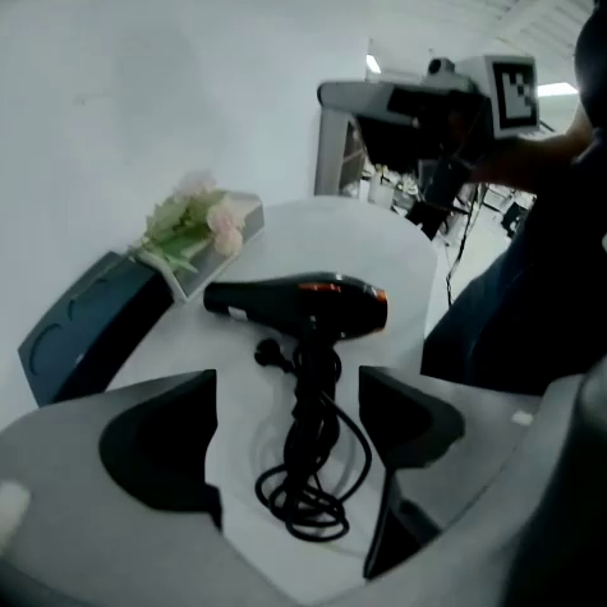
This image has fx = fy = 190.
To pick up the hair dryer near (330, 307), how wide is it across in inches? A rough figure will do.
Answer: ~3 inches
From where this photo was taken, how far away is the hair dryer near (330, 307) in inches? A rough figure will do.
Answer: ~9 inches
